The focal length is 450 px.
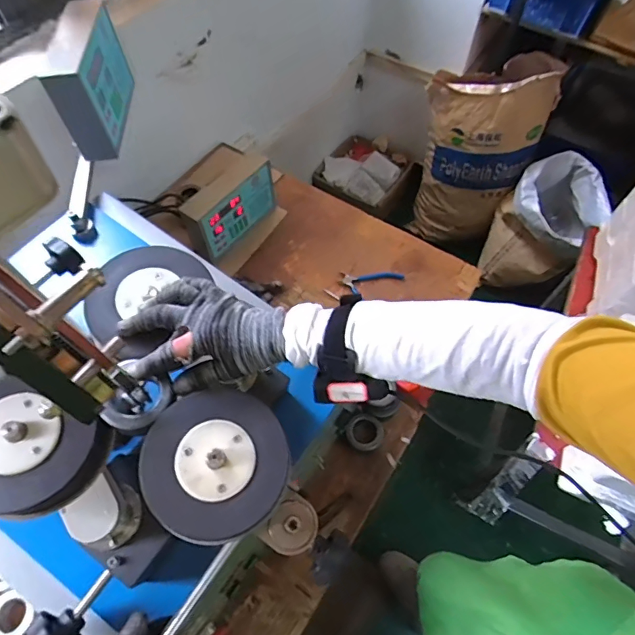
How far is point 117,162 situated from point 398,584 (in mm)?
1254

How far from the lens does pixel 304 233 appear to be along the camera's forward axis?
1066 millimetres

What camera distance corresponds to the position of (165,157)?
3.440 feet

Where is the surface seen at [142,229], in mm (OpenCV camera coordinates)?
(-294, -149, 753)

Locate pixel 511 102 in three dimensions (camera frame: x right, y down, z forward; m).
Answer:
(0.580, -0.643, 1.334)

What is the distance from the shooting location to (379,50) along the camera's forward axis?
1.604 meters

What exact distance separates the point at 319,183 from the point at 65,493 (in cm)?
159.0

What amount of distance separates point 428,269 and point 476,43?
2.849ft

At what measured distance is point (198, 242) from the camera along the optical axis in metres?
0.939

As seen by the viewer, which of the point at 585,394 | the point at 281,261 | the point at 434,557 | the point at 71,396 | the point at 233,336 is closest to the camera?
the point at 585,394

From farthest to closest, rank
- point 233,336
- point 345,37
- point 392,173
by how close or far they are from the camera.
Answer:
point 392,173
point 345,37
point 233,336

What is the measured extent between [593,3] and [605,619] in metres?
1.306

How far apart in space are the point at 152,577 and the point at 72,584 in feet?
0.305

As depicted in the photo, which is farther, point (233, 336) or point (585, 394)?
point (233, 336)

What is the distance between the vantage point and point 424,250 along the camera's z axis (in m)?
1.008

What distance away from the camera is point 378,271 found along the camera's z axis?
3.356 feet

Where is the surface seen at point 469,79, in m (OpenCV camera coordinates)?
(0.475, -0.742, 1.394)

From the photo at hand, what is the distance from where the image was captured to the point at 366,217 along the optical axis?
1049 millimetres

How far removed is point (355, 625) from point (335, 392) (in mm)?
1054

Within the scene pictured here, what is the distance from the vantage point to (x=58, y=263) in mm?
598

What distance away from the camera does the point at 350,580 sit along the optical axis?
1220mm

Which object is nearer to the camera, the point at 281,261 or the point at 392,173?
the point at 281,261

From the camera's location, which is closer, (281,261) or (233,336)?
(233,336)
